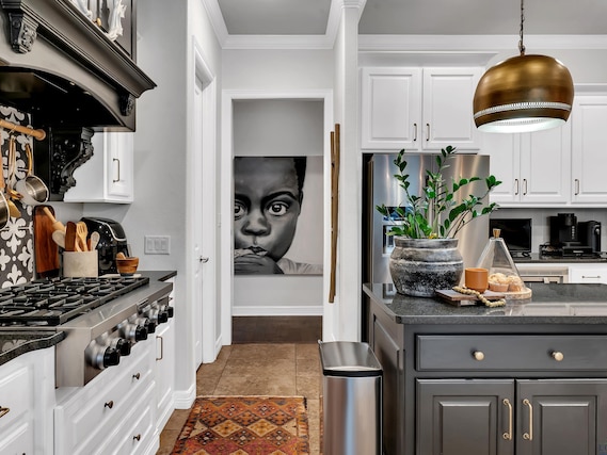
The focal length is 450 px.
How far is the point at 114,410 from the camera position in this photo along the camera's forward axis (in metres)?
1.69

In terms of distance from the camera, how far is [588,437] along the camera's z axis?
1.62 metres

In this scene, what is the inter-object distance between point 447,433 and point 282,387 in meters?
1.80

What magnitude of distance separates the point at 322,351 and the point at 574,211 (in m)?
3.56

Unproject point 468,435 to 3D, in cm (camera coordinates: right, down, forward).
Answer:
(59, 74, 162)

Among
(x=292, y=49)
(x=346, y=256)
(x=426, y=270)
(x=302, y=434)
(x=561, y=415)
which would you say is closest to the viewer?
(x=561, y=415)

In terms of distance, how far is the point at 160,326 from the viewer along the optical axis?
2.43m

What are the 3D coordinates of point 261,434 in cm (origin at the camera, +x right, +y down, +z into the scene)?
(-23, 116, 256)

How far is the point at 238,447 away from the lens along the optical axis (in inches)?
95.0

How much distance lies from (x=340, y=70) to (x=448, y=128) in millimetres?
1009

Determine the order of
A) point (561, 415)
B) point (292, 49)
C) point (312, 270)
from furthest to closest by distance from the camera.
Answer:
point (312, 270), point (292, 49), point (561, 415)

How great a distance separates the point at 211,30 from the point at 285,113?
6.18ft

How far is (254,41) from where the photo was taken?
4207 mm

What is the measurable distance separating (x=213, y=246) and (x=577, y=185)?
3.28 m

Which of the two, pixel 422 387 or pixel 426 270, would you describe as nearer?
pixel 422 387

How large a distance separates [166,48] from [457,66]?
7.66 feet

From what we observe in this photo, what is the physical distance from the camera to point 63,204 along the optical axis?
8.37 ft

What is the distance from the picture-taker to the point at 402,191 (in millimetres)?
3463

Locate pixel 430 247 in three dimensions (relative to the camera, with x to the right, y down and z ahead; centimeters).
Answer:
(53, 9, 190)

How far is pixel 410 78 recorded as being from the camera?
368cm

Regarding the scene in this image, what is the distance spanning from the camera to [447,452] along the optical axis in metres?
1.62

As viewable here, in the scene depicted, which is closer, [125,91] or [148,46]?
[125,91]

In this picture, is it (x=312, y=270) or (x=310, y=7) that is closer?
(x=310, y=7)
